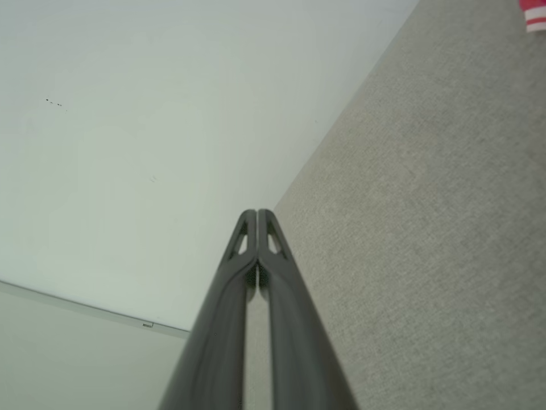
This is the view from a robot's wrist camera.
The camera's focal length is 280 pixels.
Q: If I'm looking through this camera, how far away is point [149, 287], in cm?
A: ~94.1 cm
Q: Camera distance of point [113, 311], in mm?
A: ~1026 mm
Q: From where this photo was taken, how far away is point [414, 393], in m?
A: ~0.166 m
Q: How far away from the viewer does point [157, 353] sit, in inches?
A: ~41.9 in
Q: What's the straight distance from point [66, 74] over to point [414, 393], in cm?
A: ~73.7 cm
